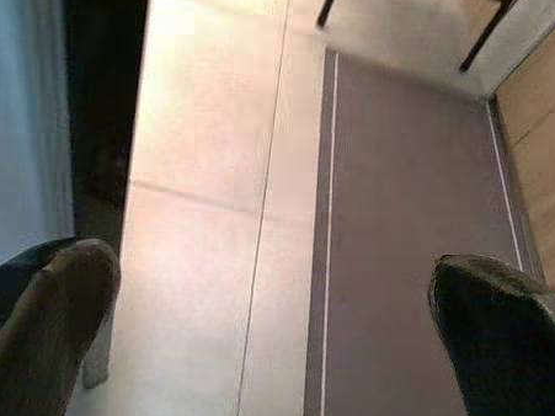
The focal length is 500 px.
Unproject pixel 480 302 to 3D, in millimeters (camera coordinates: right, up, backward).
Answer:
(33, -16, -85)

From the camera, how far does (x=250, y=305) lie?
85.9cm

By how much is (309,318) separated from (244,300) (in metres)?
0.123

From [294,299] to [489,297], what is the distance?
821 mm

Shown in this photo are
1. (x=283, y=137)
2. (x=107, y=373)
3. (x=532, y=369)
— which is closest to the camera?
(x=532, y=369)

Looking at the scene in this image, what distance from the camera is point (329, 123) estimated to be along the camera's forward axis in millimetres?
1133

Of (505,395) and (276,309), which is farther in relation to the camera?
(276,309)

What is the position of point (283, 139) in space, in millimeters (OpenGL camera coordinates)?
(11, 142, -1054)

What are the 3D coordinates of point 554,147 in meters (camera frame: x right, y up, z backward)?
(0.647, 0.142, -1.232)

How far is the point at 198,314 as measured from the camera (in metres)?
0.825

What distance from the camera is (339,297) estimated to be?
3.030 feet

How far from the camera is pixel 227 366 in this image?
2.621 feet

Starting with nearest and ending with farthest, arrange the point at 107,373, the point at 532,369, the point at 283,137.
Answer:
the point at 532,369
the point at 107,373
the point at 283,137

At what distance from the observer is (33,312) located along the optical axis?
65 mm

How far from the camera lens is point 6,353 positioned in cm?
5.8

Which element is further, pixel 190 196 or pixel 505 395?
pixel 190 196

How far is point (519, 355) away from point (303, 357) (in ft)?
2.638

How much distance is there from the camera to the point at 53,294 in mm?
70

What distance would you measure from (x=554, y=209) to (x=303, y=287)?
2.201ft

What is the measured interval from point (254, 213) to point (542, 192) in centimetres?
73.6

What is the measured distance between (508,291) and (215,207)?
865 mm

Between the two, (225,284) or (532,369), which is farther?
(225,284)

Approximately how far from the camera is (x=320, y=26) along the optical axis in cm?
128.8
